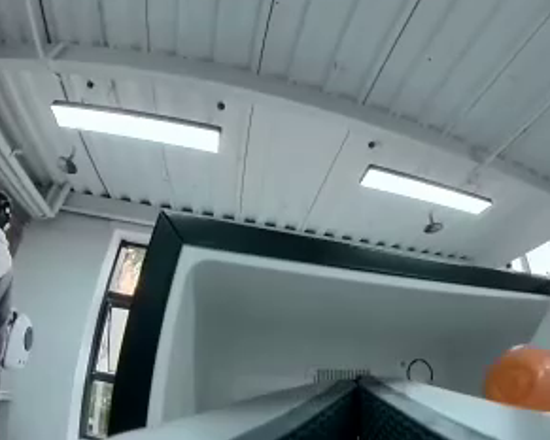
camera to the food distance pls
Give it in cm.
7.7 cm
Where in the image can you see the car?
I'd need a view that shows the car, and this one doesn't.
